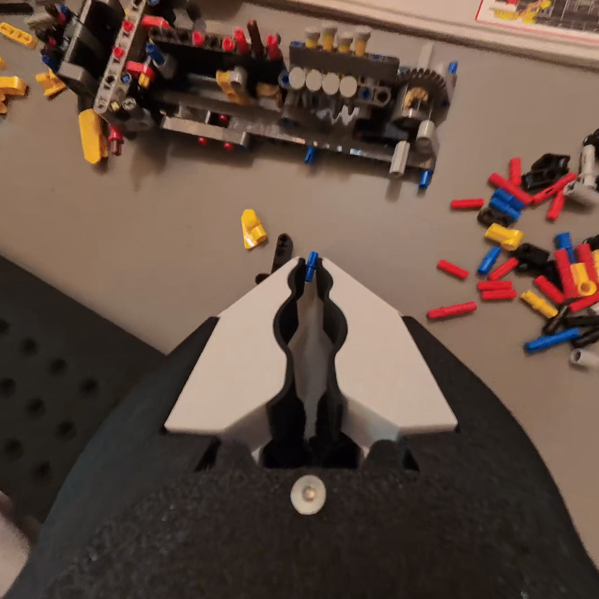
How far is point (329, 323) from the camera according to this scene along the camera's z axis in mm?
106

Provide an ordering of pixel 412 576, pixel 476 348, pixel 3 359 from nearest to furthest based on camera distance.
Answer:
pixel 412 576 → pixel 476 348 → pixel 3 359

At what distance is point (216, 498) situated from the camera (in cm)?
5.1

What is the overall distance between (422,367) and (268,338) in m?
0.044

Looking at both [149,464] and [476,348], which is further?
[476,348]

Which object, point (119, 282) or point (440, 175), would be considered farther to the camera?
point (119, 282)

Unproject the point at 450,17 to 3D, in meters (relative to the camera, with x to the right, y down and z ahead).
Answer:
(0.088, -0.164, 0.161)

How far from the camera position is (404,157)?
0.146 metres

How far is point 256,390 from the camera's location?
0.073 m

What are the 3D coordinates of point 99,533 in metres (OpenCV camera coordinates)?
(-0.030, 0.036, 0.048)

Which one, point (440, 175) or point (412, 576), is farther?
point (440, 175)

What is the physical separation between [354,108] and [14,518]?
0.973 feet

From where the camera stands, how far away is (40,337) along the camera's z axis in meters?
0.167

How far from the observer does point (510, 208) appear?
0.145m

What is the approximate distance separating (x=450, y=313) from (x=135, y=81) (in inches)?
8.24

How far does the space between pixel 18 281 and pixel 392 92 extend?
238 millimetres

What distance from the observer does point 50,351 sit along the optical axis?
0.541 feet

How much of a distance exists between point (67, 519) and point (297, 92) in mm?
186

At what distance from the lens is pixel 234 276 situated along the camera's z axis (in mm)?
173

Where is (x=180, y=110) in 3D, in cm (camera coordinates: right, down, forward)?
(-7.3, -11.8, 18.4)

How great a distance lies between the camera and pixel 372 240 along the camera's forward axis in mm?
161

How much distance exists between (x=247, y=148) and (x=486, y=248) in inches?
5.64

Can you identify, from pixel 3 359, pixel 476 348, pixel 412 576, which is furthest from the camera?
pixel 3 359
